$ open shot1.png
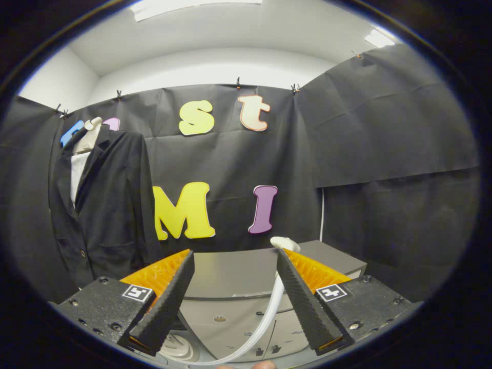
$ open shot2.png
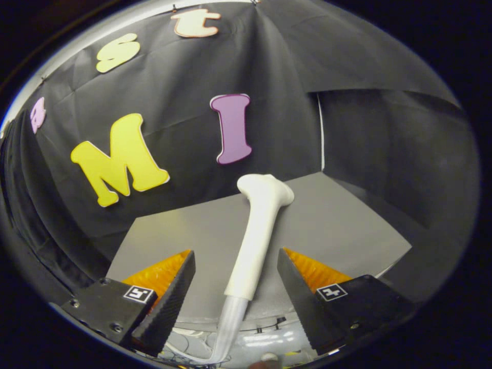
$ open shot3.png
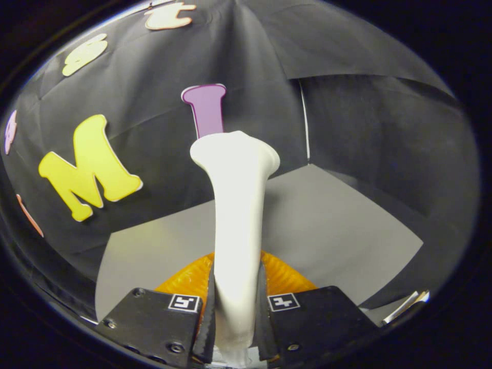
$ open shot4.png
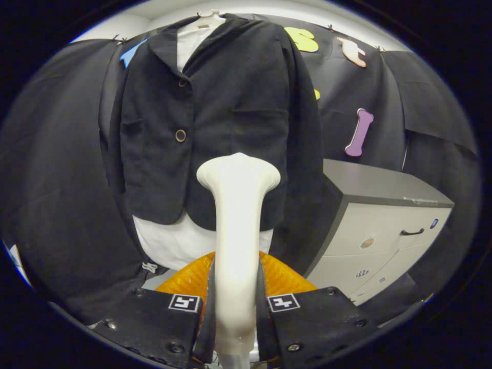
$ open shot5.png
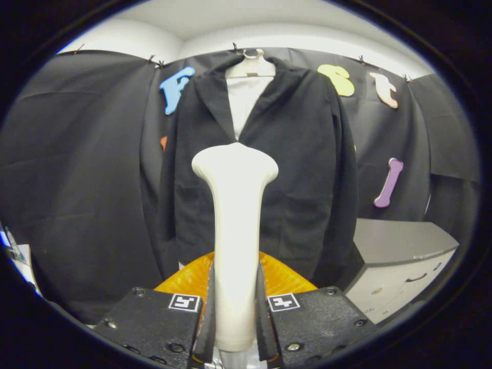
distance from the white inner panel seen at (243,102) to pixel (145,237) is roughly 103 centimetres
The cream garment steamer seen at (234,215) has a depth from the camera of 13 centimetres.
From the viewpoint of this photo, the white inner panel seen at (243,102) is 34 centimetres away.
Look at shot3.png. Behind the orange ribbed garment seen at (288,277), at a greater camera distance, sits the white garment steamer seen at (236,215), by 4 centimetres.
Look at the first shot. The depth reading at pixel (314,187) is 86 centimetres.
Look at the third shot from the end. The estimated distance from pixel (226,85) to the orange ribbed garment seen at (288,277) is 58 centimetres.
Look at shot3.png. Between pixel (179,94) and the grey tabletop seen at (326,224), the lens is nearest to the grey tabletop seen at (326,224).
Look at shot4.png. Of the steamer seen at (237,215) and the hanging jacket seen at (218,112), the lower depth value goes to the steamer.
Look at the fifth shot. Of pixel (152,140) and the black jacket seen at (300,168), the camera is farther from pixel (152,140).
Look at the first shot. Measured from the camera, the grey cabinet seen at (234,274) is 42 centimetres away.
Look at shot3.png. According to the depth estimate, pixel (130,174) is 44 centimetres from the camera.
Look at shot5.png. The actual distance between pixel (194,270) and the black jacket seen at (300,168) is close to 28 centimetres.
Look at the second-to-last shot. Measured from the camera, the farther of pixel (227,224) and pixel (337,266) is pixel (337,266).
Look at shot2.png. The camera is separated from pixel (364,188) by 48 centimetres.
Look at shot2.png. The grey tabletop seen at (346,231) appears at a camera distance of 25 centimetres.
